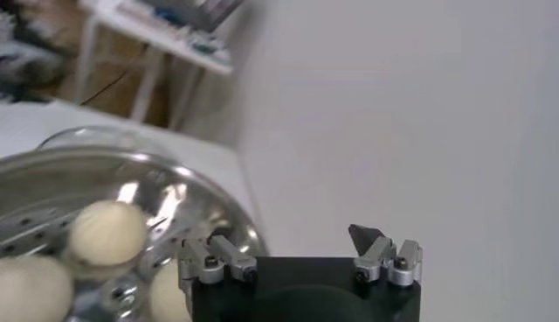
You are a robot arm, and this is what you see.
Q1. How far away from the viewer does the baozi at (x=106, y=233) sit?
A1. 29.6 centimeters

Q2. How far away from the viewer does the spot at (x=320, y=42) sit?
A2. 70.5 centimeters

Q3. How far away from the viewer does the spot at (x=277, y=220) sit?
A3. 66.1 centimeters

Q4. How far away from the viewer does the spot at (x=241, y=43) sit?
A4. 121.4 centimeters

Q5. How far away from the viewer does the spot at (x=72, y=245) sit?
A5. 29.7 centimeters

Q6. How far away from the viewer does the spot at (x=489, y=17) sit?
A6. 37.4 centimeters

